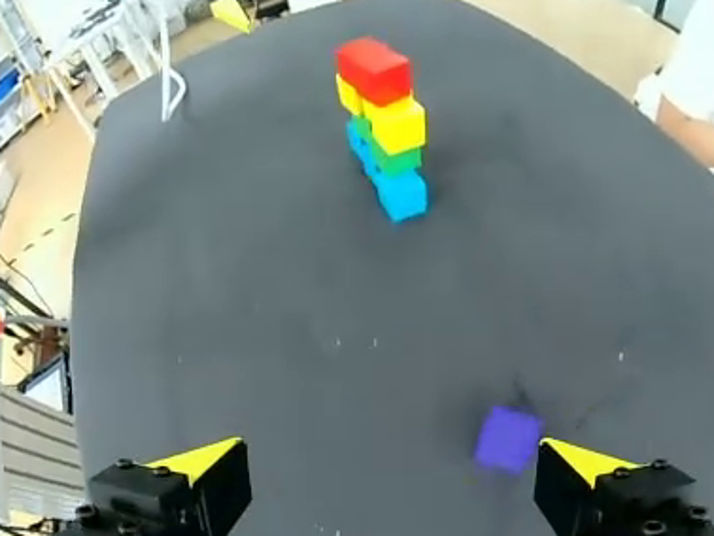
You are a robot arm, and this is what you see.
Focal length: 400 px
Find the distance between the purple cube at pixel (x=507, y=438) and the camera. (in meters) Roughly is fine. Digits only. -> 0.19
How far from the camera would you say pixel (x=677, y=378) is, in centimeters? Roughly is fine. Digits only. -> 20
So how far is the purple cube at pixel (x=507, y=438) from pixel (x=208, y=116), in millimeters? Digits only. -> 501
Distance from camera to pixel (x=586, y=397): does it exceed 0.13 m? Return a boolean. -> True
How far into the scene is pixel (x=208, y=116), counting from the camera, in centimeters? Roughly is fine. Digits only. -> 48
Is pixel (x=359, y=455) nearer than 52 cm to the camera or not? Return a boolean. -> True
